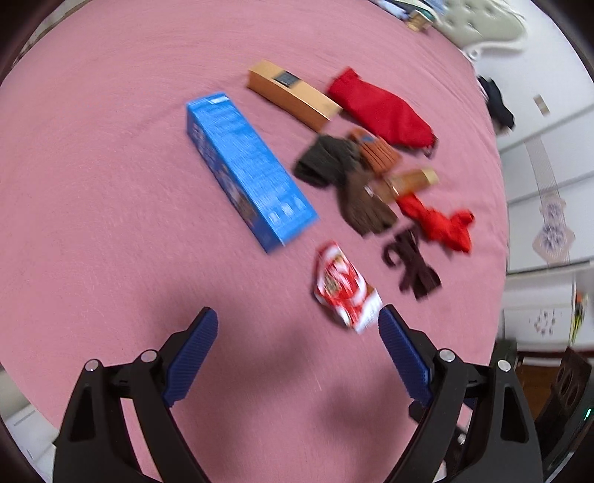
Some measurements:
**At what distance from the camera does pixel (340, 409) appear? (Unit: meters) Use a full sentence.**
Measured from the camera, pixel (340, 409) is 0.216 m away.

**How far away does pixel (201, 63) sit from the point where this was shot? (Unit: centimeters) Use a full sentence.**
In camera coordinates, pixel (201, 63) has a depth of 23.0 cm.

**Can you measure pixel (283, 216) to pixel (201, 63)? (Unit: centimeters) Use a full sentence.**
The distance of pixel (283, 216) from pixel (201, 63) is about 28.1 cm.

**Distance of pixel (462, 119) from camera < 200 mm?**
No.

